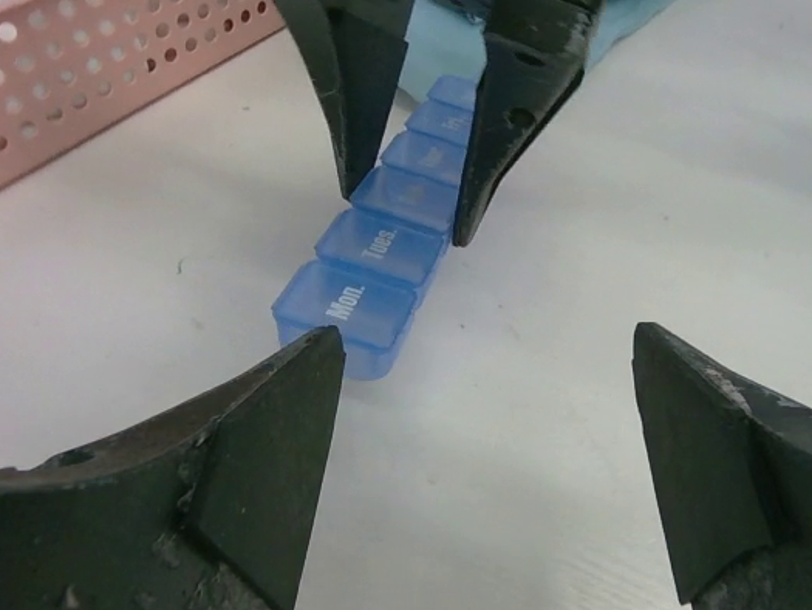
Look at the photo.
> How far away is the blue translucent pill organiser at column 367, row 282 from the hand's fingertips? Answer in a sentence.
The gap is 0.060 meters.
